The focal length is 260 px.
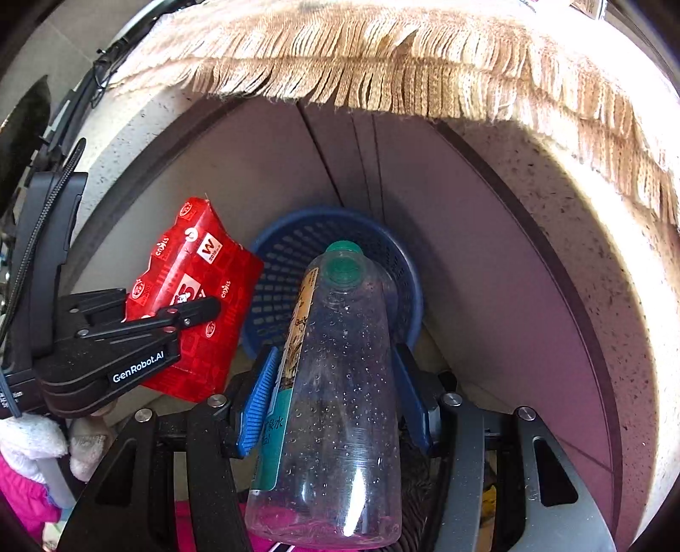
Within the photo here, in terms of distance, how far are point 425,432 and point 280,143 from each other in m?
0.27

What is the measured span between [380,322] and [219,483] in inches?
3.81

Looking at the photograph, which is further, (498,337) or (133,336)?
(498,337)

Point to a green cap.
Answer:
(345, 270)

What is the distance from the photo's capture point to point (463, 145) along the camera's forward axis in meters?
0.13

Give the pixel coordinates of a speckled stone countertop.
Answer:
(604, 238)

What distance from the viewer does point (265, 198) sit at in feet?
1.02

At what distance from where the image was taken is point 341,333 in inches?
4.52

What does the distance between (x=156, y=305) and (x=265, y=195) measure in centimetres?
22.2

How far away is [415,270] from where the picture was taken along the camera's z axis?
297 mm

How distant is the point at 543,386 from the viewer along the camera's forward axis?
0.547 feet

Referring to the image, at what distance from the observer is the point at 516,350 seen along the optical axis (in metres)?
0.20

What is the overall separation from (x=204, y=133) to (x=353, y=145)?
0.19m

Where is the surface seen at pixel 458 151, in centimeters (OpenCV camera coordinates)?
(7.6, -8.1, 13.4)

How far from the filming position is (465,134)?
0.284ft

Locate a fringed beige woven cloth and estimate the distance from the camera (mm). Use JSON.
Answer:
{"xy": [383, 60], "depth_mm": 77}

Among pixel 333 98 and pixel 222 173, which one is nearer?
pixel 333 98

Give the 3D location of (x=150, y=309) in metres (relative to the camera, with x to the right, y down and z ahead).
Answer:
(-0.102, 0.015, 0.118)

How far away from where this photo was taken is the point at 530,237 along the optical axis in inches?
4.56

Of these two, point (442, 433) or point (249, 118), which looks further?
point (249, 118)
